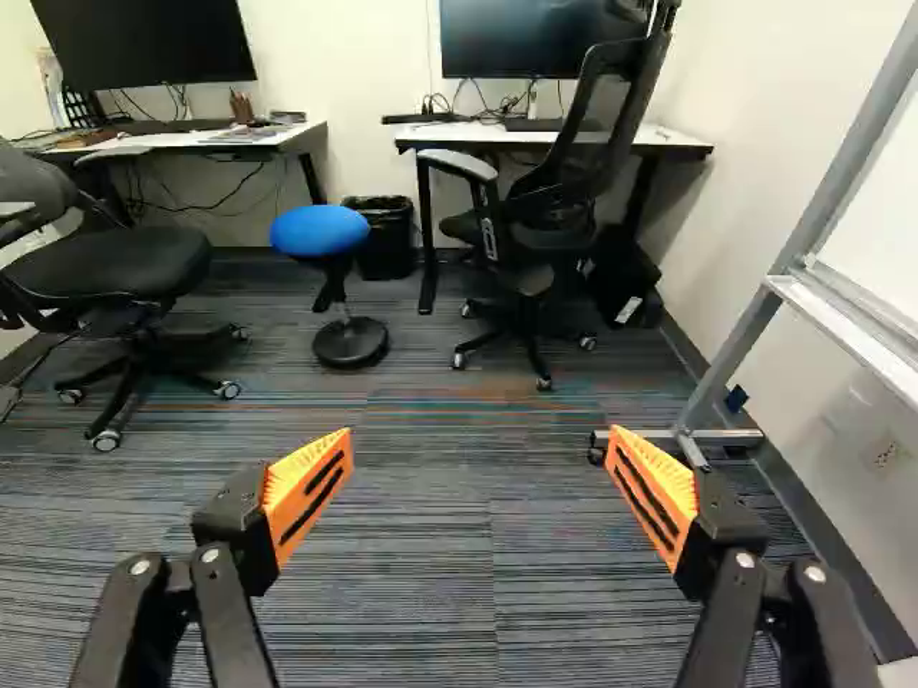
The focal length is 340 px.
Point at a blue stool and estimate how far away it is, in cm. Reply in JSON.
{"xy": [320, 235], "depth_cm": 105.3}
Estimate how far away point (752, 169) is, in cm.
114.0
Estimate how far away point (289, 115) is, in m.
1.681
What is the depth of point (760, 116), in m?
1.098
